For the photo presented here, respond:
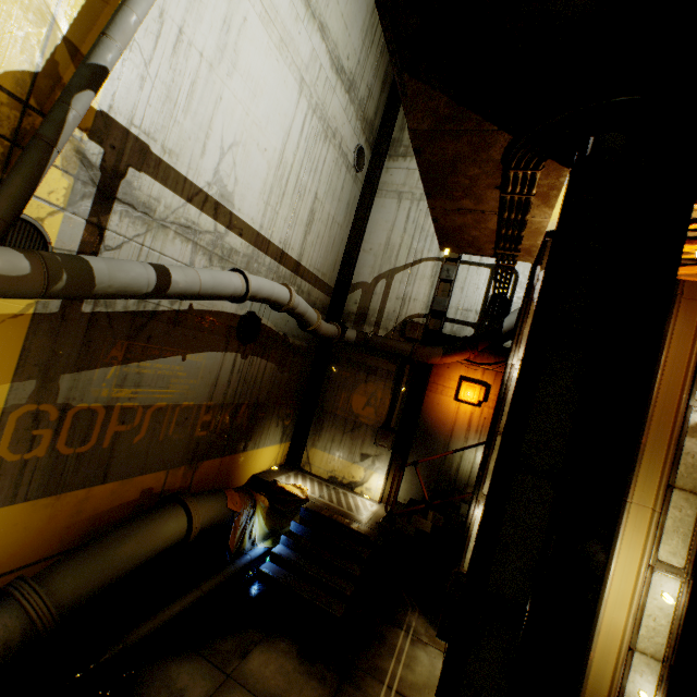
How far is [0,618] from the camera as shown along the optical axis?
4.08m

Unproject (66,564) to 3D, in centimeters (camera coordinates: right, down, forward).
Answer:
(-382, 294, 473)

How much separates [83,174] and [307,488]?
28.9ft

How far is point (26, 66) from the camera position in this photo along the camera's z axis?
12.8 feet

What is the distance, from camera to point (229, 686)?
5.16 m

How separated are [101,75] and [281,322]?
6.18 meters

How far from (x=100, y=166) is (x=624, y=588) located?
1108 centimetres

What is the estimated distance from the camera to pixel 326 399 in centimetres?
1185

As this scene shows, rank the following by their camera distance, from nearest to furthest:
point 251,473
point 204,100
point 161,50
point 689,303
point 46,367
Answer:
point 46,367
point 161,50
point 204,100
point 689,303
point 251,473

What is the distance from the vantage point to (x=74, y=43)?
424 cm

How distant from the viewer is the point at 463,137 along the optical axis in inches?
172

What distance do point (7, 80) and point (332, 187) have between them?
7635 mm

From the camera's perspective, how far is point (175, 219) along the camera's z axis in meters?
6.02

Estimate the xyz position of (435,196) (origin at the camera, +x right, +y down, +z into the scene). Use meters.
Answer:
(1.46, -2.57, 5.89)

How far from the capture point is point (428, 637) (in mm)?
7281

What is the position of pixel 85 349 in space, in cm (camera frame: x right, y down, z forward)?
(-391, 1, 518)

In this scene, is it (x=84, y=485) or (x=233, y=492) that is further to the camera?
(x=233, y=492)

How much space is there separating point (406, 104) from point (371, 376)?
8239 mm

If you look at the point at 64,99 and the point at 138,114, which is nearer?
the point at 64,99

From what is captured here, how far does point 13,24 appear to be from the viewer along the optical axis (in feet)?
12.3

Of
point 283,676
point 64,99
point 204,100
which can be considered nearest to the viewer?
point 64,99

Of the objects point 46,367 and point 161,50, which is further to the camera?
point 161,50

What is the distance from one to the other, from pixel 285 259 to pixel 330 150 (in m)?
3.52
